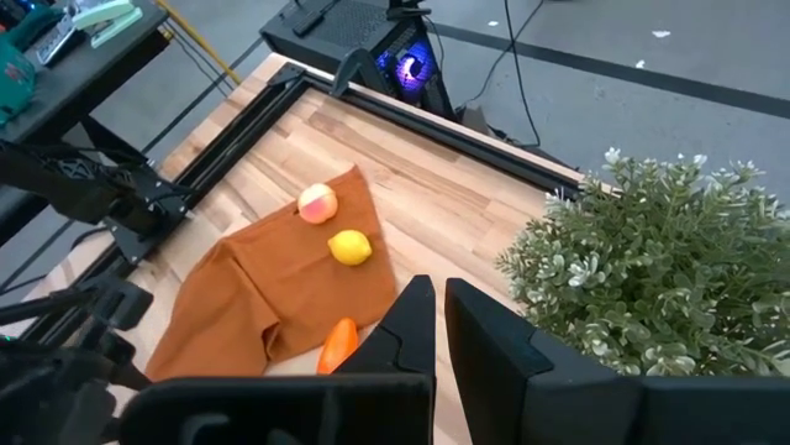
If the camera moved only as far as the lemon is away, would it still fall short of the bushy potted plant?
no
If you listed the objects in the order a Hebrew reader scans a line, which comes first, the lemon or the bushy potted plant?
the bushy potted plant
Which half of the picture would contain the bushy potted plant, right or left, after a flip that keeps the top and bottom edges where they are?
left
